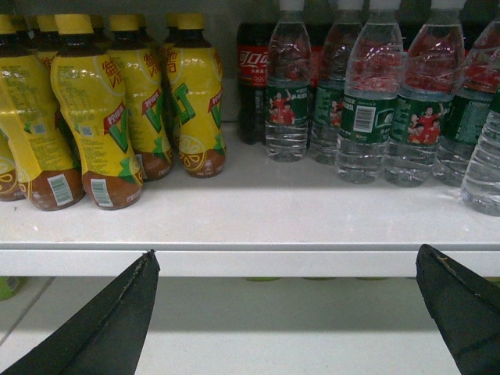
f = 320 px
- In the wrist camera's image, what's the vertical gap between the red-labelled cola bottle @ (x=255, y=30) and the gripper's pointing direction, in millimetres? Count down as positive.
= -43
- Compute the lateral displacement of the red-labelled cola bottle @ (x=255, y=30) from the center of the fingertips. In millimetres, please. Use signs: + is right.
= -7
